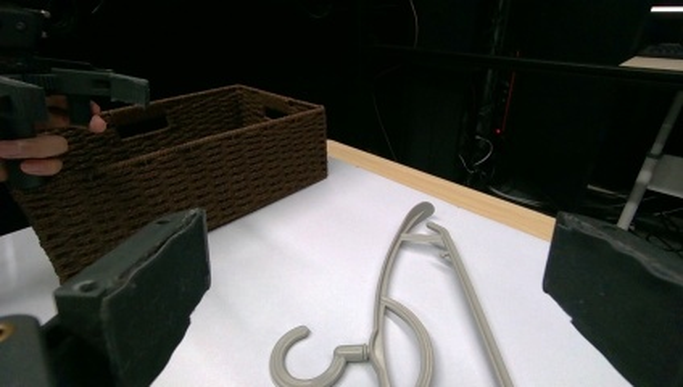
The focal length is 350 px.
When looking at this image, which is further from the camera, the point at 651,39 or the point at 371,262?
the point at 651,39

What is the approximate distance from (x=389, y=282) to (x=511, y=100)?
1.565 m

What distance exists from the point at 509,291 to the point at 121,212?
42.0 centimetres

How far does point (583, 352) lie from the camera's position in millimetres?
292

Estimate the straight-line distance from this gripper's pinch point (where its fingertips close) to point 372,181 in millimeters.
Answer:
463

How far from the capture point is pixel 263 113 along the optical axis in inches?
25.83

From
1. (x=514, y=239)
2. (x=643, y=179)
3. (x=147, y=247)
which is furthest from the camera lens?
(x=643, y=179)

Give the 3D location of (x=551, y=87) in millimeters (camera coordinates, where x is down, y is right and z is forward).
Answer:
(-440, 871, 1427)

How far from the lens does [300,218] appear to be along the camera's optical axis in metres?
0.486

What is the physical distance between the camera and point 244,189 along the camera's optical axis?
477mm

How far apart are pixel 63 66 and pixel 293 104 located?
318mm

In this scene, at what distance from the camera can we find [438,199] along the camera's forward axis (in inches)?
21.93

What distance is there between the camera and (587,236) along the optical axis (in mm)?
82

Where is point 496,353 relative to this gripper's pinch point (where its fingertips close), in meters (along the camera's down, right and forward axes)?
(0.125, 0.122, 0.179)

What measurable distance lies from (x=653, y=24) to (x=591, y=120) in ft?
1.079

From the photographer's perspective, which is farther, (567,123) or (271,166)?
(567,123)

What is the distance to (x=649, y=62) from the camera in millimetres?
1051

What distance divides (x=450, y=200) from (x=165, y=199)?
405 mm

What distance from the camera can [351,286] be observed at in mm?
370

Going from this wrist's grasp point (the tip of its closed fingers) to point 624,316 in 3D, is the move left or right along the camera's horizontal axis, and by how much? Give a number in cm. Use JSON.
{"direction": "right", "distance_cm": 5.1}

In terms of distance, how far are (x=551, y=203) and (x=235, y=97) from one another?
4.791 ft

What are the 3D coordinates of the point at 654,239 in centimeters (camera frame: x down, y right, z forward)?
(19.8, 139.7, 154.0)

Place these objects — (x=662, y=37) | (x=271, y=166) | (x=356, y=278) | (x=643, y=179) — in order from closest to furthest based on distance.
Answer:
(x=356, y=278) < (x=271, y=166) < (x=662, y=37) < (x=643, y=179)

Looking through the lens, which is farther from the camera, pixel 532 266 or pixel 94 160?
pixel 94 160

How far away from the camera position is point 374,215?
1.598ft

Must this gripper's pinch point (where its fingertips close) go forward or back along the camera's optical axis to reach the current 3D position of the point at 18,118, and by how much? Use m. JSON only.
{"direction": "forward", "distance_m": 0.109}

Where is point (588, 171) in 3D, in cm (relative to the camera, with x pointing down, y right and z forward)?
(-9.1, 98.2, 137.0)
